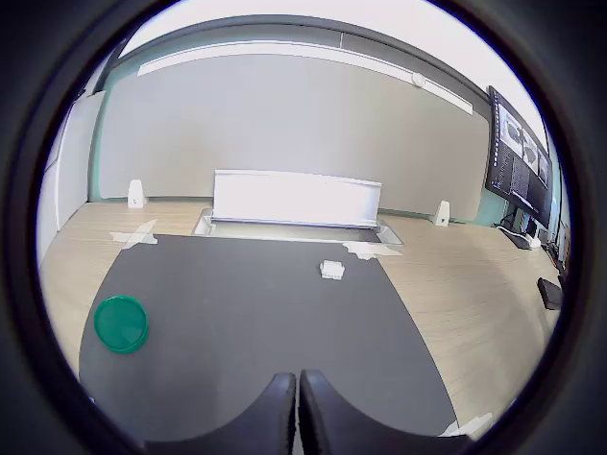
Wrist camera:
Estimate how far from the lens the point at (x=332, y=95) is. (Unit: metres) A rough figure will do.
Somewhere near 0.43 m.
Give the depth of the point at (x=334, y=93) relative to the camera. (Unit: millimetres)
Looks like 429 mm.
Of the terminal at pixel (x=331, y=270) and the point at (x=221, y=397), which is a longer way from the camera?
It's the terminal at pixel (x=331, y=270).
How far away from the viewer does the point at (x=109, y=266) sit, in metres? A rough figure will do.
It's roughly 0.27 m from the lens.
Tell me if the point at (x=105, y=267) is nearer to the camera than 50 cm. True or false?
true
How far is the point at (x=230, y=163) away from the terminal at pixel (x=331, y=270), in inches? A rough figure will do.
~11 in
